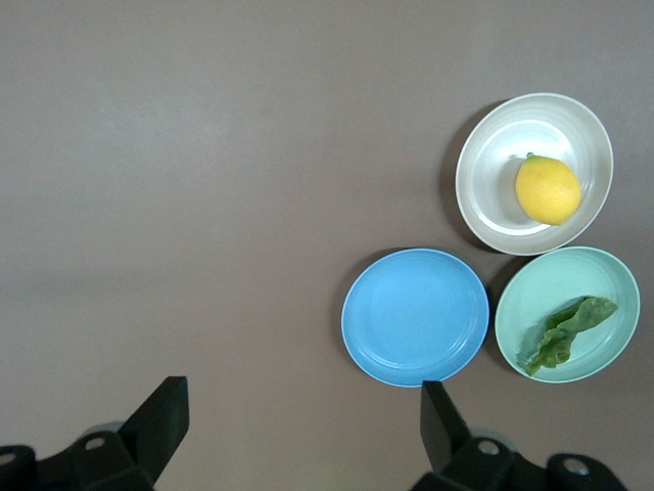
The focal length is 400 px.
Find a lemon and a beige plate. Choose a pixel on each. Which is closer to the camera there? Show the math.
Lemon: pixel (549, 189), depth ~ 45.3 cm
Beige plate: pixel (480, 209), depth ~ 50.8 cm
Comparison: 45.3 < 50.8
Answer: lemon
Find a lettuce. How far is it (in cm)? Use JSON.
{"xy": [567, 330], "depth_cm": 53.9}
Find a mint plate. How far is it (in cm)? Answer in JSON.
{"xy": [606, 279], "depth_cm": 53.4}
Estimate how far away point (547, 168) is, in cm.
46.0
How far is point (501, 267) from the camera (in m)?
0.537
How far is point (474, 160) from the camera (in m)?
0.493
